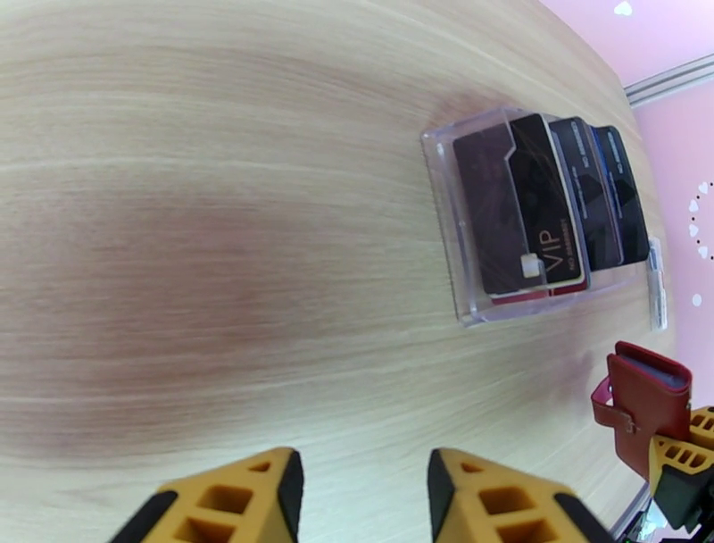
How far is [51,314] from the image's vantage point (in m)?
0.097

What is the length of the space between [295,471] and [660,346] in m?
0.549

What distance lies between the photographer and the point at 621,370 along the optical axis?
0.185 m

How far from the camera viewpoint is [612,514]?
0.967 feet

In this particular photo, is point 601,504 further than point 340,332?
Yes

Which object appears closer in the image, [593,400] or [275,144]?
[275,144]

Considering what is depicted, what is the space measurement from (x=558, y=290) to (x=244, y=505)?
0.535 feet

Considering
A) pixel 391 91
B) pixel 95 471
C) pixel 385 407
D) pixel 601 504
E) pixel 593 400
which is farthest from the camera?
pixel 601 504

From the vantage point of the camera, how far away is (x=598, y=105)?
1.216ft

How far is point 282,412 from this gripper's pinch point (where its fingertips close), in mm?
58

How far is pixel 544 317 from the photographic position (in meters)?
0.231

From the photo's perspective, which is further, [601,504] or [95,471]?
[601,504]

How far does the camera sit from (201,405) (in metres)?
0.123

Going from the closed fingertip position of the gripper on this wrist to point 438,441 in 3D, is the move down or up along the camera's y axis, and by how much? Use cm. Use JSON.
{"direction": "down", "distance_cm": 3.4}

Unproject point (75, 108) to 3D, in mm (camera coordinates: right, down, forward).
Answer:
(-119, -71, 105)

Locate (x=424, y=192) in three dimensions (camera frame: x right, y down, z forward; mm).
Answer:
(32, -44, 188)

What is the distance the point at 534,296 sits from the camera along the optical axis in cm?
17.3

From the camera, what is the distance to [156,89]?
0.410 feet

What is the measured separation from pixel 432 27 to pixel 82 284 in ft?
0.854

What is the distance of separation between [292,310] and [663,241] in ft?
2.033

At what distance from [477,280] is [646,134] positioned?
68.4cm

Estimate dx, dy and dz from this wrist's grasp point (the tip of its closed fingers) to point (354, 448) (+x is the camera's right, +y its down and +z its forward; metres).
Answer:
(-0.005, 0.025, 0.061)

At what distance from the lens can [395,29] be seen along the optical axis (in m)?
0.198

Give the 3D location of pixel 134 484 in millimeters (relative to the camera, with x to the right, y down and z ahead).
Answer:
(-86, 77, 103)

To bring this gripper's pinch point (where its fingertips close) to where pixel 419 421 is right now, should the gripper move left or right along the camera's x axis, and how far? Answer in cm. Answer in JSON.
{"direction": "right", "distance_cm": 2.5}

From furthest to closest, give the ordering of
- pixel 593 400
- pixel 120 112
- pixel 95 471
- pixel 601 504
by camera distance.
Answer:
pixel 601 504 > pixel 593 400 > pixel 120 112 > pixel 95 471

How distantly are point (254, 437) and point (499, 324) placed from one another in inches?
5.72
